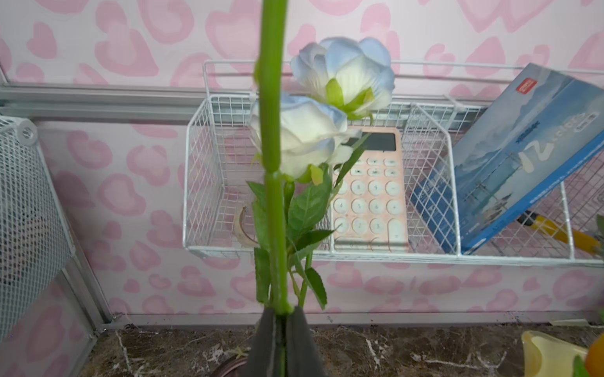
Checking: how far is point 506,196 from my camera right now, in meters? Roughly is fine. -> It's roughly 0.26 m from the lens.
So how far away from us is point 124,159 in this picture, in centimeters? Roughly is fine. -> Around 35 cm.
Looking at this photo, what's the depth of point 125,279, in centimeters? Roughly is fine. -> I'd estimate 47 cm.
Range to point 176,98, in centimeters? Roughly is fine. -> 29 cm, roughly.
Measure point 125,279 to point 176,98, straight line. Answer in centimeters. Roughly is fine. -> ~36 cm
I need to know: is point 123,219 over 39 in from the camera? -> no
